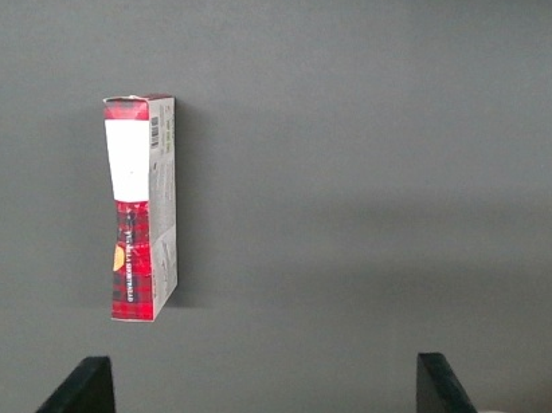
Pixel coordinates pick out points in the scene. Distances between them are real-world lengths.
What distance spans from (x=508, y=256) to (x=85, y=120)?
473 mm

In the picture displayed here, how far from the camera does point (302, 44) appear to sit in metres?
0.518

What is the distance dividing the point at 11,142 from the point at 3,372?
26.6cm

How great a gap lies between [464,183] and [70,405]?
1.621 feet

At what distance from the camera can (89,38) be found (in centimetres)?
52.4

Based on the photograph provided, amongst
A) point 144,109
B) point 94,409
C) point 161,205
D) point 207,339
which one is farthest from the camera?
point 207,339

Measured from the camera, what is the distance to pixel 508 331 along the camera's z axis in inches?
22.80

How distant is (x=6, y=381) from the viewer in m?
0.617

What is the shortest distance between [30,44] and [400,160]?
0.394m

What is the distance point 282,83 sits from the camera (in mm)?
528

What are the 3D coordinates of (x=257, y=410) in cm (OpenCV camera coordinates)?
(-2.1, 23.8, 61.3)

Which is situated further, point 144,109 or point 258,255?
point 258,255

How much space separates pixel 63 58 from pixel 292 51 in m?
0.230

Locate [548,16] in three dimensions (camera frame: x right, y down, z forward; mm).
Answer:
(272, -190, 501)

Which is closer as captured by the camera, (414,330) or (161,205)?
(161,205)

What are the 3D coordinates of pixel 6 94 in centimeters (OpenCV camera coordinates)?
(-27.5, -11.5, 54.0)

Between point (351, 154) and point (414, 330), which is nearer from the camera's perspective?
point (351, 154)

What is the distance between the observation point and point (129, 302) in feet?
1.578

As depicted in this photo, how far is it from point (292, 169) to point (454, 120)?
176mm

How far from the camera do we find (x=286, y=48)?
52.0cm

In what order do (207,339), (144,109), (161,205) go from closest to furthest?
(144,109)
(161,205)
(207,339)

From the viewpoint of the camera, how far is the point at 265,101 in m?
0.533

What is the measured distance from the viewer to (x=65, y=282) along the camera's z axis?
0.585 meters
